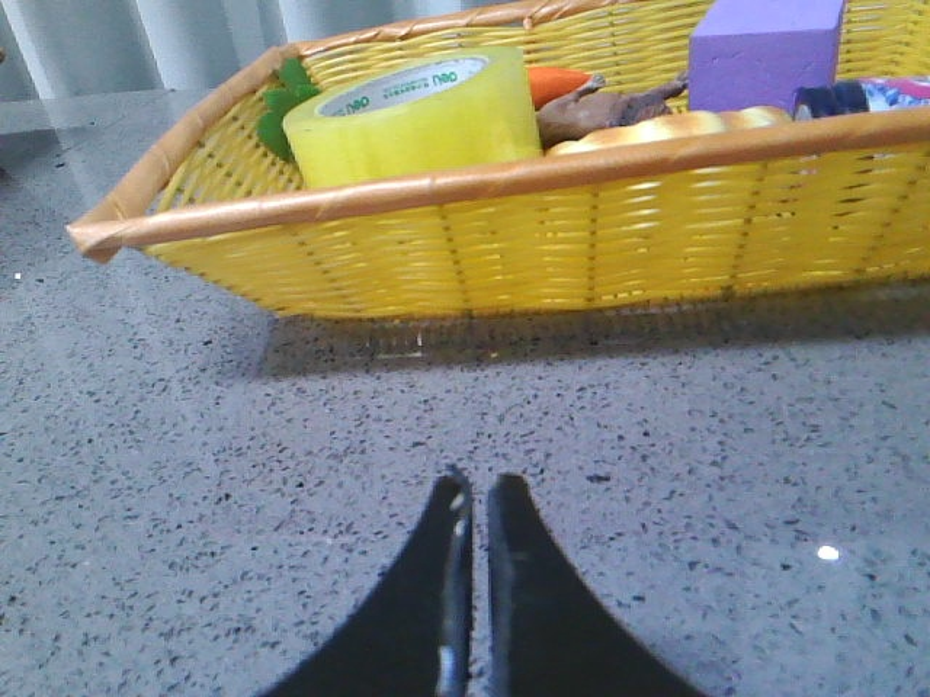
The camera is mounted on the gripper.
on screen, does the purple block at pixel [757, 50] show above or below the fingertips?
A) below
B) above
B
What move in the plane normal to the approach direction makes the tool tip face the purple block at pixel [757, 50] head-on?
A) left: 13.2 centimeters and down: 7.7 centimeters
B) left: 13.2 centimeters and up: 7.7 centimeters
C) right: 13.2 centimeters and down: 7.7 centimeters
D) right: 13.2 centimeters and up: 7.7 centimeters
D
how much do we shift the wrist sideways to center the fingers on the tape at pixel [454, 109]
left: 0.4 centimeters
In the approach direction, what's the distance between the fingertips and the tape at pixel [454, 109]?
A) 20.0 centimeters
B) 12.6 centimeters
A
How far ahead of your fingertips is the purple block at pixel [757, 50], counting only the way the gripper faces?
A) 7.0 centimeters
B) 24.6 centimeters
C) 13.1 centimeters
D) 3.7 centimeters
B
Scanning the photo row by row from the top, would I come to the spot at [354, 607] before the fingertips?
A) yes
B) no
B
